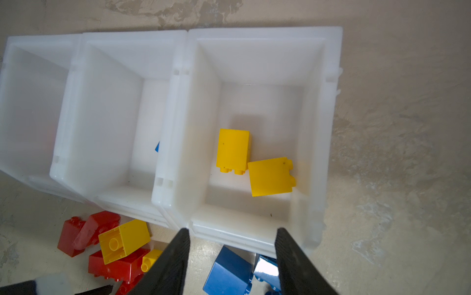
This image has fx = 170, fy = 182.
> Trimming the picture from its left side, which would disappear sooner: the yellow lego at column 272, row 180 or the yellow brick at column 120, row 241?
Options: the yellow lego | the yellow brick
the yellow brick
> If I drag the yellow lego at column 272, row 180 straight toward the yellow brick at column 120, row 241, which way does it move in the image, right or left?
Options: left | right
left
